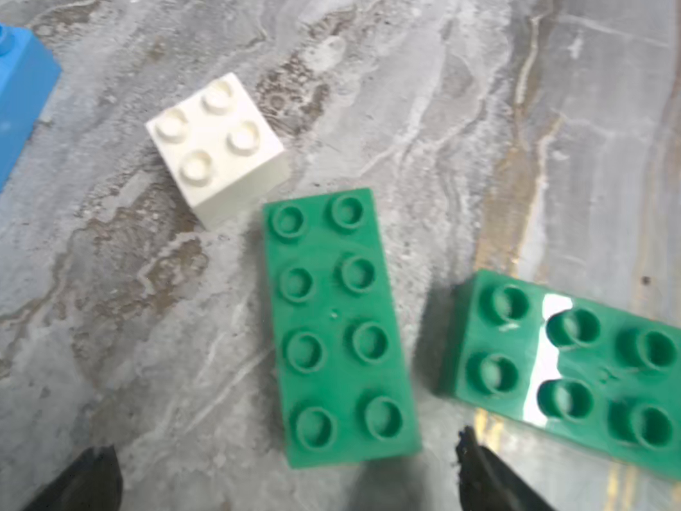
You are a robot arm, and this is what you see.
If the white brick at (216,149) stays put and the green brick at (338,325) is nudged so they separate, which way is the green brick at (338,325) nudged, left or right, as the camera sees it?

Right.

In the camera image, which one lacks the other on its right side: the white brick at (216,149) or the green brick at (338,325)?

The green brick.

